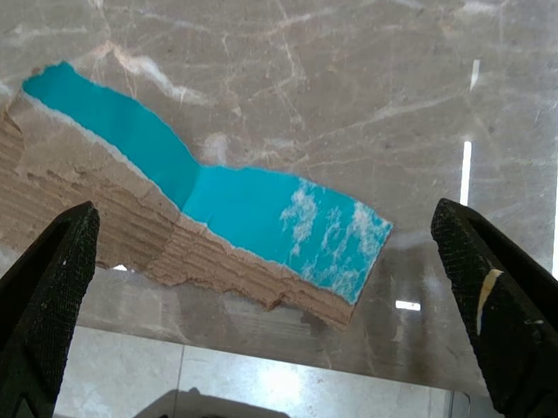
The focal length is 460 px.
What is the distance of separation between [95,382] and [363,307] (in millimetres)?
1049

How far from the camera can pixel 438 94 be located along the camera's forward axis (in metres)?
0.162

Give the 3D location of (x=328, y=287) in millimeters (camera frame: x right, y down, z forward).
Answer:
(15, 25, 148)

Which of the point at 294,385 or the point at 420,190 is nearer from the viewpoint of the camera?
the point at 420,190

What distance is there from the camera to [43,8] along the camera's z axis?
0.194 meters

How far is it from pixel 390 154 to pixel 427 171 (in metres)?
0.013

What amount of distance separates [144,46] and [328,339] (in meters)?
0.133

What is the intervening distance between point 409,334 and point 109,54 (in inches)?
6.12

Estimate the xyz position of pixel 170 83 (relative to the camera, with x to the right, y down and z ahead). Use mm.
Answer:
(-43, -49, 177)

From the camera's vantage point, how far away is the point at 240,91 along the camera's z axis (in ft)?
0.564

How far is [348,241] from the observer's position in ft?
0.489

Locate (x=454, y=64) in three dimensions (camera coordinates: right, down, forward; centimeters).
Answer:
(5.8, -4.9, 16.3)

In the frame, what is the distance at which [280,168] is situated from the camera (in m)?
0.163

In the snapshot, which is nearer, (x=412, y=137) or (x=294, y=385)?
(x=412, y=137)

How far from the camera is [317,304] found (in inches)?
5.83

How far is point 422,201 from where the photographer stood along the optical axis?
0.508 ft

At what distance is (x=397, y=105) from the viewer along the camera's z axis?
163 millimetres

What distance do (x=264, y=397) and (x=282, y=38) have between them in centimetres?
91.3

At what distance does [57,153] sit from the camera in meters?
0.164

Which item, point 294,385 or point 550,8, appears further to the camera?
point 294,385

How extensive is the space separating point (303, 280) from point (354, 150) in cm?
4.8
